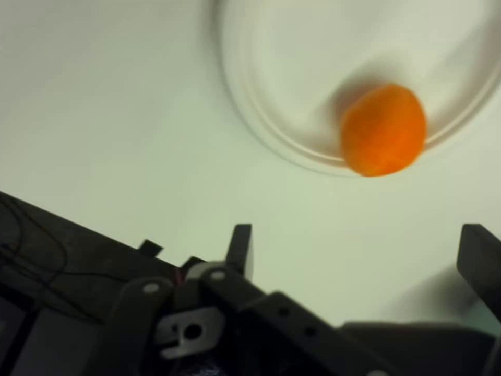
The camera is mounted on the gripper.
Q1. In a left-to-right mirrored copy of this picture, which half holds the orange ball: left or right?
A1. Left.

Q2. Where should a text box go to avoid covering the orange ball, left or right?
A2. Left.

